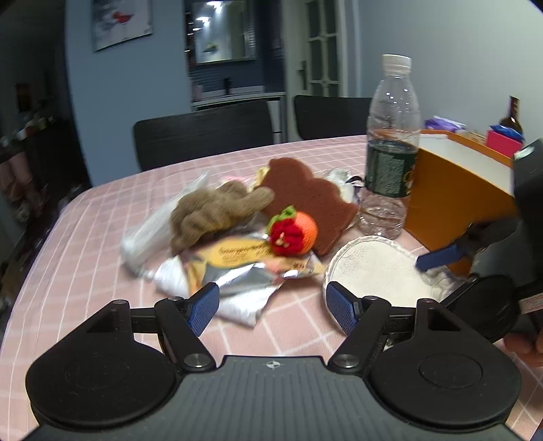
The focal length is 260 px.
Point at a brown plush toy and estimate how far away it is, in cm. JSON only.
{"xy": [202, 212], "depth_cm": 25.2}
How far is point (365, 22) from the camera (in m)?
0.94
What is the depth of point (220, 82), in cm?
217.3
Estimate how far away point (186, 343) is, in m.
0.07
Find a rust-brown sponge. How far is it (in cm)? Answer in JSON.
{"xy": [291, 179], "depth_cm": 29.7}
